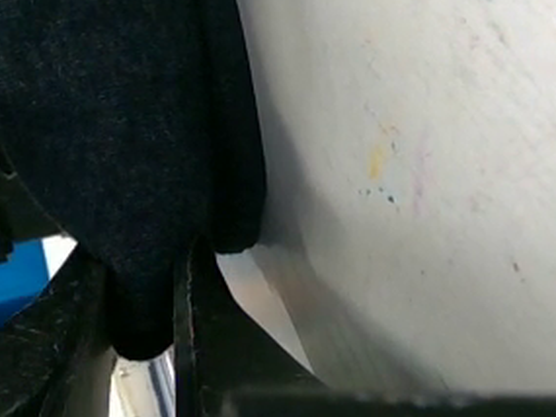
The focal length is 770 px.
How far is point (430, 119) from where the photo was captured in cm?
7.4

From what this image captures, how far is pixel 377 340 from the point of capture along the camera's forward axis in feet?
0.334

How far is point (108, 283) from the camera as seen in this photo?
4.34 inches

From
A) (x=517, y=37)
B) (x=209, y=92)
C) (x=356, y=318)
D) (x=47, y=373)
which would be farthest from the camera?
(x=209, y=92)

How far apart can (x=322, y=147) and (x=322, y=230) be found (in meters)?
0.014

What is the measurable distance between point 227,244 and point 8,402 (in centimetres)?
8.0

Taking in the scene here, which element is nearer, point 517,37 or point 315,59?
point 517,37

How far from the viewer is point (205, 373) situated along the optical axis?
81 mm

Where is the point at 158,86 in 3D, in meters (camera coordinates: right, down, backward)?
(-0.019, -0.020, -0.123)

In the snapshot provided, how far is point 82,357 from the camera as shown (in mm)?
84

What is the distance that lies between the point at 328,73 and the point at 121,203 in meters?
0.046

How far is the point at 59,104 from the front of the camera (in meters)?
0.121

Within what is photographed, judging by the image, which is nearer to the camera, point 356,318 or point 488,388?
point 488,388

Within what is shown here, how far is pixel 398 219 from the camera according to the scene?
3.40 inches

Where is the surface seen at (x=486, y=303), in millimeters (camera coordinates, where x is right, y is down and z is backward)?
(19, 8, -73)

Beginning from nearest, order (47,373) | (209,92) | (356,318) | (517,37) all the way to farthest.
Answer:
(517,37) → (47,373) → (356,318) → (209,92)

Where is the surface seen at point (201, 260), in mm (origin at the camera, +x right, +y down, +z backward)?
(-12, 8, -122)

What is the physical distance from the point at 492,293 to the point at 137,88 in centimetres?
7.0

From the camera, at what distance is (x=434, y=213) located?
78 mm

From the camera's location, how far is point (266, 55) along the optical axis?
0.116 m

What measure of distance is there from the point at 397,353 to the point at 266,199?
1.87 inches

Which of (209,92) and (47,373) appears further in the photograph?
(209,92)
